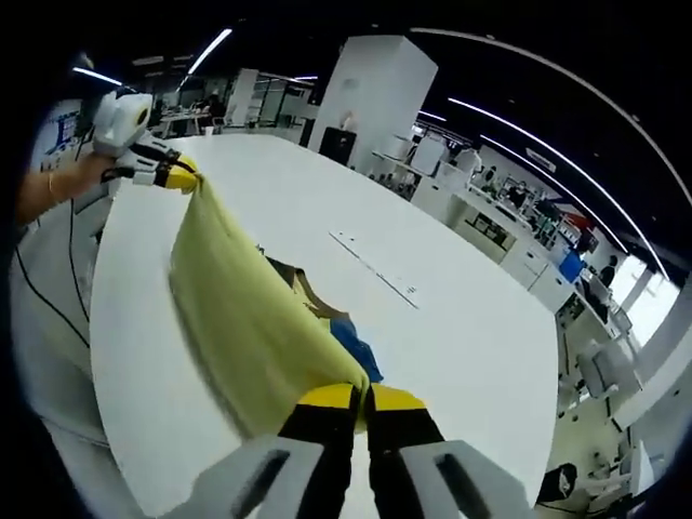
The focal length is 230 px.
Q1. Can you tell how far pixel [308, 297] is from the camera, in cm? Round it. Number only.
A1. 36

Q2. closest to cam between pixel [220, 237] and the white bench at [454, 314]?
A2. pixel [220, 237]

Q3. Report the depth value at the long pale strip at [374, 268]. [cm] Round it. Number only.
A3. 50

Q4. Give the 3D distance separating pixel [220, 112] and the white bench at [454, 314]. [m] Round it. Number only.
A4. 5.80

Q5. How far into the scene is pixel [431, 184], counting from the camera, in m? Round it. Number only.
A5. 2.17

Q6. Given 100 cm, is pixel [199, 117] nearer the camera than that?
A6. No

